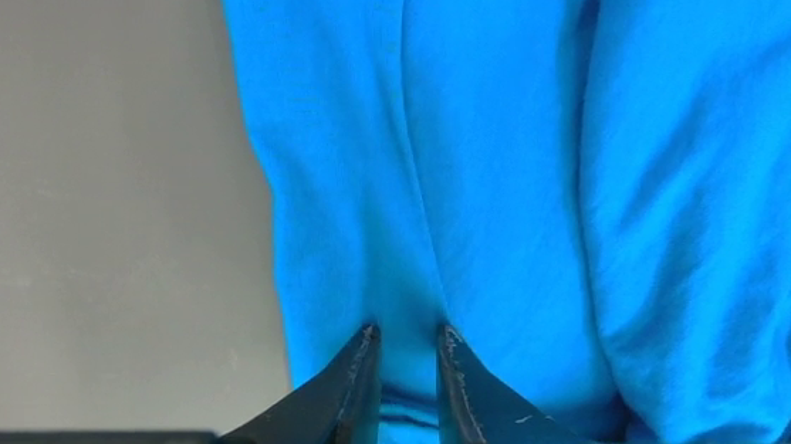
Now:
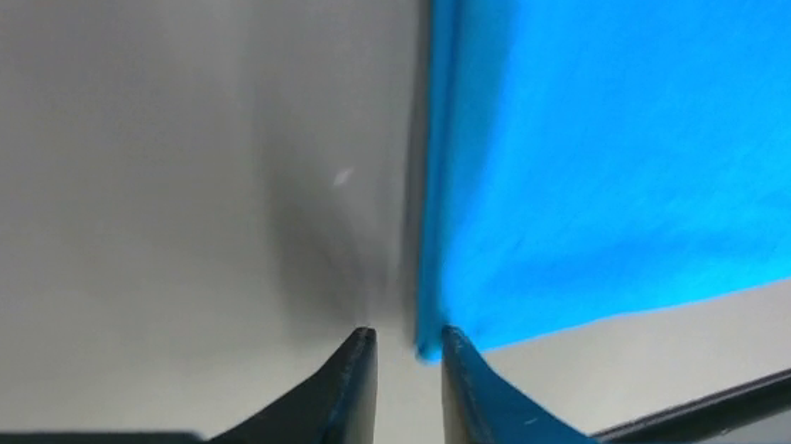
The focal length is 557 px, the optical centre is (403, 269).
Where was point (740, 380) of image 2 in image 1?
out of view
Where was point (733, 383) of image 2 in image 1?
out of view
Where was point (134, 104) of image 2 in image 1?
out of view
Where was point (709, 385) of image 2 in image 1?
out of view
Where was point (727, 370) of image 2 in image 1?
out of view
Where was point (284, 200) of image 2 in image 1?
out of view
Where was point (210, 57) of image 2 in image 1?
out of view
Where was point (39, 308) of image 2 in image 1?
out of view
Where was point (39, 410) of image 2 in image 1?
out of view
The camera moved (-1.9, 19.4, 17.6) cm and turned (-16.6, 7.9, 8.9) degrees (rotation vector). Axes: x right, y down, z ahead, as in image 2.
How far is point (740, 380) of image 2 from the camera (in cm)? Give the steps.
In image 1: out of view, so can't triangulate
Depth by eye ≈ 28.1 cm
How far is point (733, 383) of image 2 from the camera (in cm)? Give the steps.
In image 1: out of view, so can't triangulate
Depth by eye ≈ 28.0 cm
